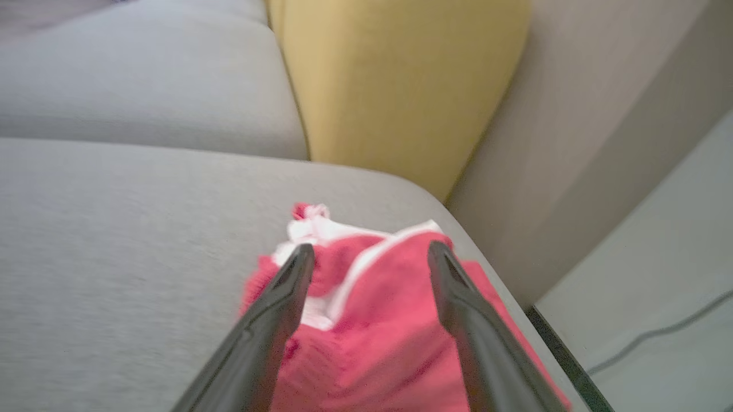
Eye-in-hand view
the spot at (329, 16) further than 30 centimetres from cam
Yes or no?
yes
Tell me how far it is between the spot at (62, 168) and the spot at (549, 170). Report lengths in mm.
It comes to 610 millimetres.
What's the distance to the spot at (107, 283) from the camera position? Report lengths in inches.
Close to 6.9 inches.
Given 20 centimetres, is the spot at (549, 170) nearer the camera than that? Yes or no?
no
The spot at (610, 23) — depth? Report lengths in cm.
Depth: 36.0 centimetres.
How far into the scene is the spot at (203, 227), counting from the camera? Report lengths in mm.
It's roughly 232 millimetres from the lens.
